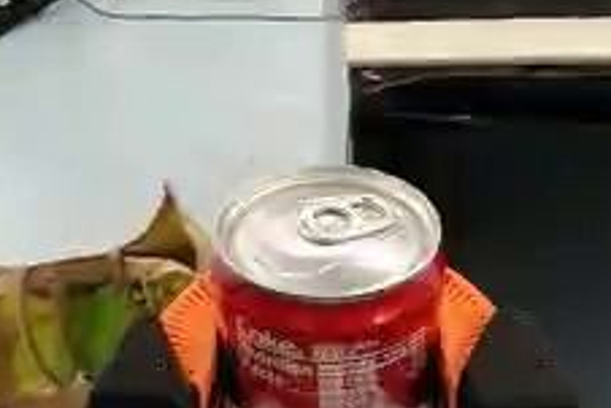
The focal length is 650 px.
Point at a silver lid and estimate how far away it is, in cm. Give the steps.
Pixel: (317, 233)
Endpoints: (217, 235), (439, 235)
Span in the image = 439 - 217 = 222 px
True span ~ 5.6 cm
Distance from the camera = focal length * true span / span in the image = 650 * 5.6 / 222 = 16.4 cm
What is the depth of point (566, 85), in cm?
40.0
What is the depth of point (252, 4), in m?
2.260
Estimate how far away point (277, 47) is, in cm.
202.1
